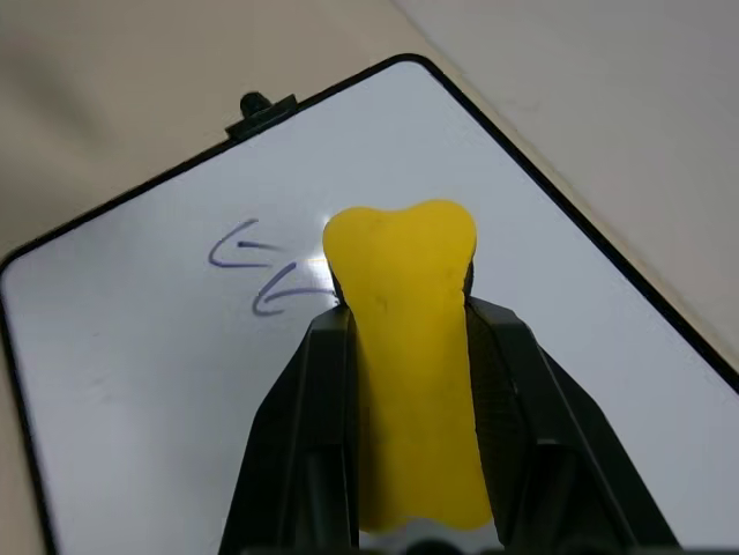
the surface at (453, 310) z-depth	9.2cm
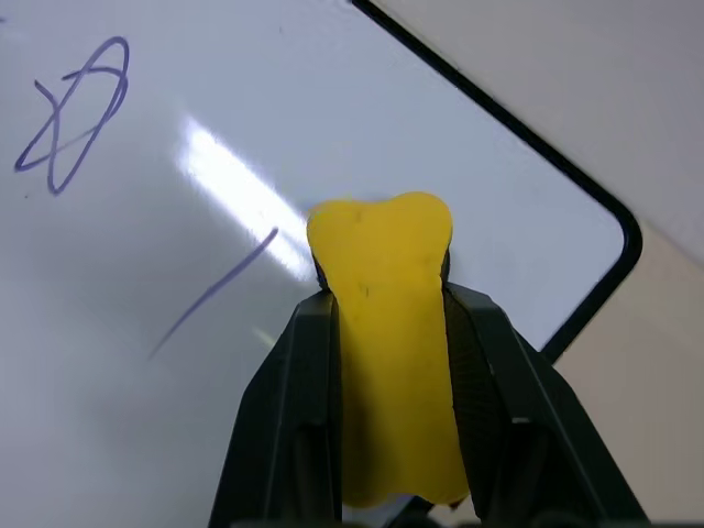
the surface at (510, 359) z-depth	6.9cm
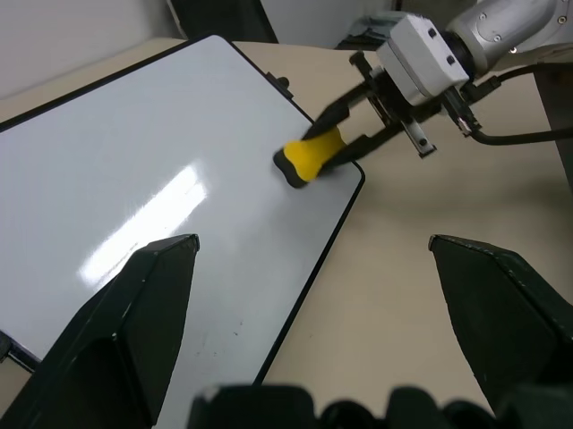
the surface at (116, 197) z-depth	22.5cm
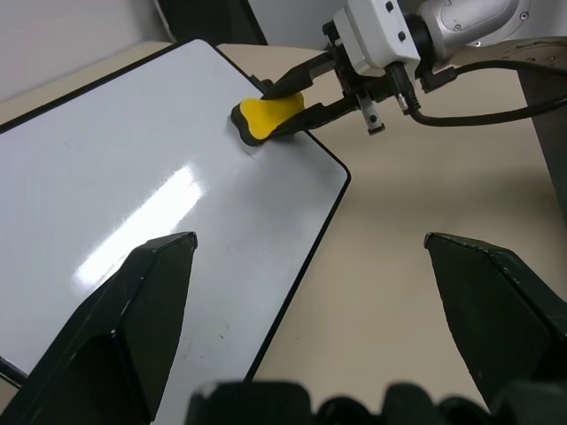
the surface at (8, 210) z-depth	18.9cm
